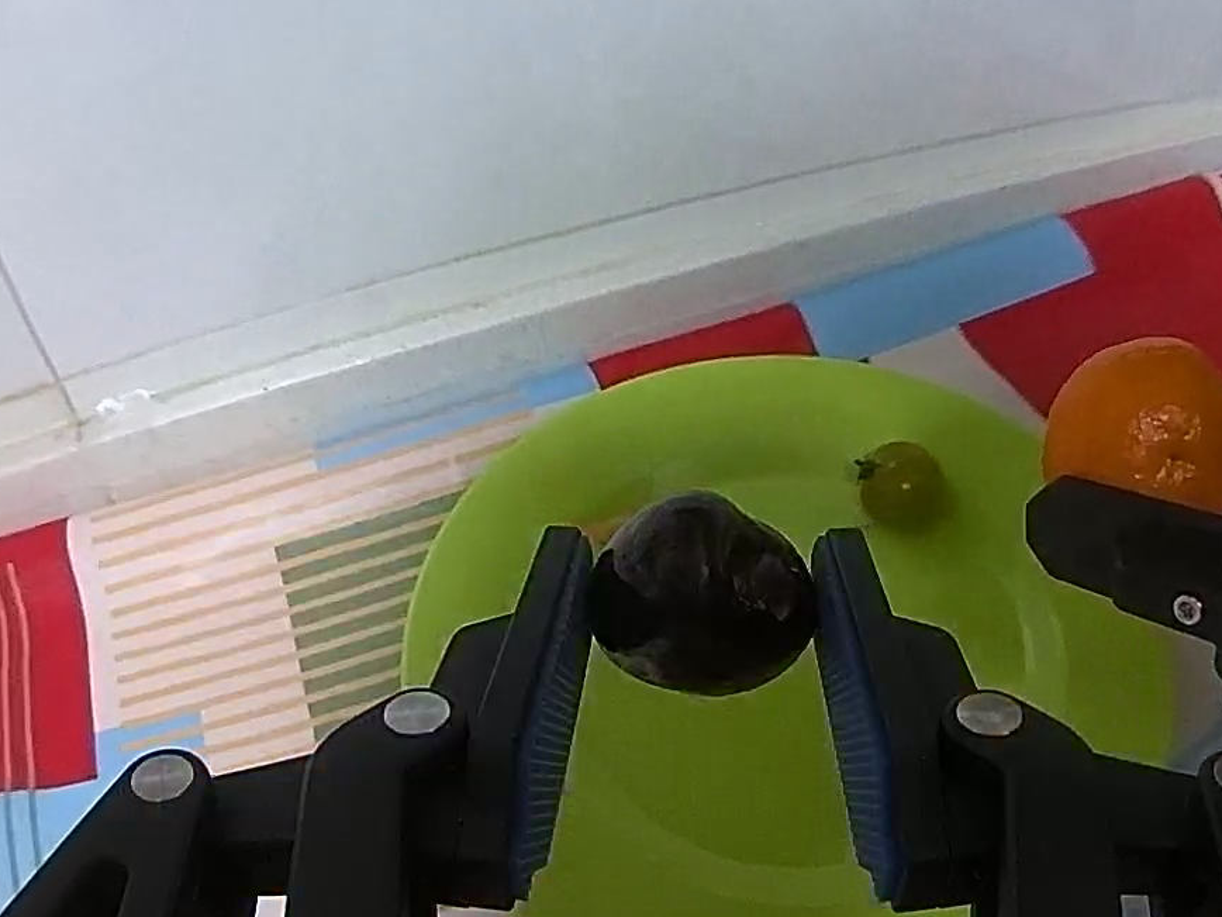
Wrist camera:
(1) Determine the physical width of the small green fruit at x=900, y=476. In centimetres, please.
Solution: Roughly 2.8 cm
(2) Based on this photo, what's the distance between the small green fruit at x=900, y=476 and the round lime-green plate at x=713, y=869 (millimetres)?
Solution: Roughly 130 mm
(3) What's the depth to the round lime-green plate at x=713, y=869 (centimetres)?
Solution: Roughly 18.3 cm
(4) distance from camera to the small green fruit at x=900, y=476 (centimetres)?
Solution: Roughly 26.0 cm
